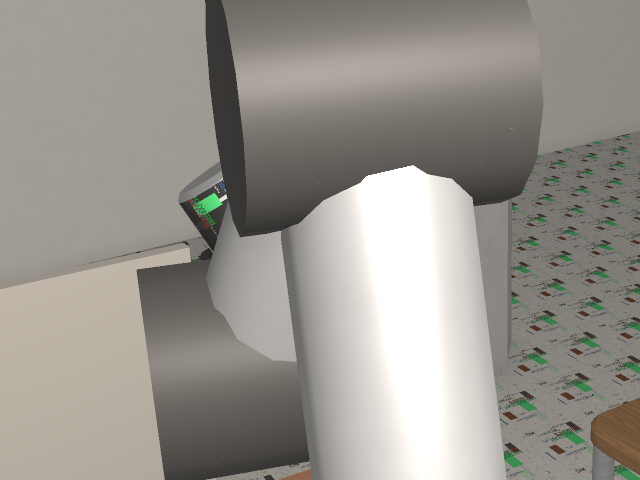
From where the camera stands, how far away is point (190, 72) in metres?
3.237

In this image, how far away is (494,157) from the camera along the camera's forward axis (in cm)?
33.9

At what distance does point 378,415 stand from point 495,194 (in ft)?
0.296

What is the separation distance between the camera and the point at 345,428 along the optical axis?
13.48 inches

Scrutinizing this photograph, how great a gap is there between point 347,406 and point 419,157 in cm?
8.9

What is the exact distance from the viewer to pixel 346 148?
32.4cm

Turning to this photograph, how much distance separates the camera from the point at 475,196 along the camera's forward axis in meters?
0.356

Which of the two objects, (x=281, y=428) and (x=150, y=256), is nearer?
(x=281, y=428)

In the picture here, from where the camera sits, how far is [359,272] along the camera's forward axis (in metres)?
0.335

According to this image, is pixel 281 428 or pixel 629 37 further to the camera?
pixel 629 37

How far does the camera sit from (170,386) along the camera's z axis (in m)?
0.384

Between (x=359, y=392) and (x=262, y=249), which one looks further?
(x=262, y=249)

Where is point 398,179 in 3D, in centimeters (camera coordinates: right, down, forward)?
(2.6, -2.0, 33.3)

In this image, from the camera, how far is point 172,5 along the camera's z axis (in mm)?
3145

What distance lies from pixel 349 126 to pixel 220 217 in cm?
36.6

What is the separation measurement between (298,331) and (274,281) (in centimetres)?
2.5

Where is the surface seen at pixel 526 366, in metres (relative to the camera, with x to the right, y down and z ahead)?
(0.499, 0.306, 2.393)

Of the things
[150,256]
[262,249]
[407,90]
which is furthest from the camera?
[150,256]

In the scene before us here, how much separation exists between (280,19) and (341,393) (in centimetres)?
12.8

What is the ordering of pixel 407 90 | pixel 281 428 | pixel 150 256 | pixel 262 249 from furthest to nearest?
pixel 150 256, pixel 281 428, pixel 262 249, pixel 407 90

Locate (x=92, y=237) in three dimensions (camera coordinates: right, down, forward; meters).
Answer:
(-0.741, -0.008, 3.224)

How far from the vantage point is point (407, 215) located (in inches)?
13.14

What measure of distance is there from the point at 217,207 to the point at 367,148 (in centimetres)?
36.0
